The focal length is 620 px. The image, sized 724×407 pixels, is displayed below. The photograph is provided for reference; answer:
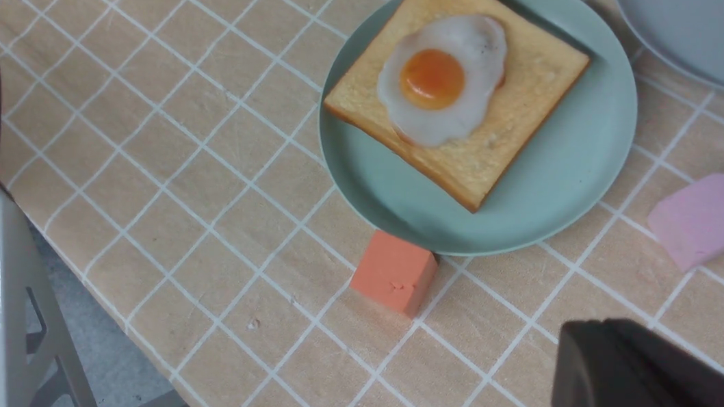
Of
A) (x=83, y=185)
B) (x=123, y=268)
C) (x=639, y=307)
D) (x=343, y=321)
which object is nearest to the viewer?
(x=639, y=307)

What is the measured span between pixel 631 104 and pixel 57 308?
0.45 meters

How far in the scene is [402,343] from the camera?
1.170 feet

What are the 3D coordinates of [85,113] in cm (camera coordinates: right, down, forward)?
(-20.2, -6.6, 45.6)

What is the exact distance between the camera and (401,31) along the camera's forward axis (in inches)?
15.16

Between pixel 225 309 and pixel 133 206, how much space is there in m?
0.10

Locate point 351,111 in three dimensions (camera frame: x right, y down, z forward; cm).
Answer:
(-0.6, -5.6, 38.0)

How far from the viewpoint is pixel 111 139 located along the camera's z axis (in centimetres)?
44.4

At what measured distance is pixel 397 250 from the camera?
33.9 cm

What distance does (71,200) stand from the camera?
0.43 metres

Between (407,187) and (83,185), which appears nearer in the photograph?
(407,187)

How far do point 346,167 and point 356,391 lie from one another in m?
0.14

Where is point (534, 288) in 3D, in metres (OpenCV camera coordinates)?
(0.097, 0.048, 0.351)

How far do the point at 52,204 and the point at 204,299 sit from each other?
142 millimetres

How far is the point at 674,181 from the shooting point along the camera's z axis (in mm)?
355

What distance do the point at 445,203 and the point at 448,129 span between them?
0.147ft

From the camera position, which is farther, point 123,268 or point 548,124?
point 123,268

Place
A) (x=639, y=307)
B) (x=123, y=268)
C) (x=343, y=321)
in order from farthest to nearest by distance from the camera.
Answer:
1. (x=123, y=268)
2. (x=343, y=321)
3. (x=639, y=307)

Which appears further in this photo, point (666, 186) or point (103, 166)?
point (103, 166)

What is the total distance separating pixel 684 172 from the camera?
355mm

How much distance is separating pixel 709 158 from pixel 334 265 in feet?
0.73

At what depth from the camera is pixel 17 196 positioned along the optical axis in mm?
446

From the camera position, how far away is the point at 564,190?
14.32 inches
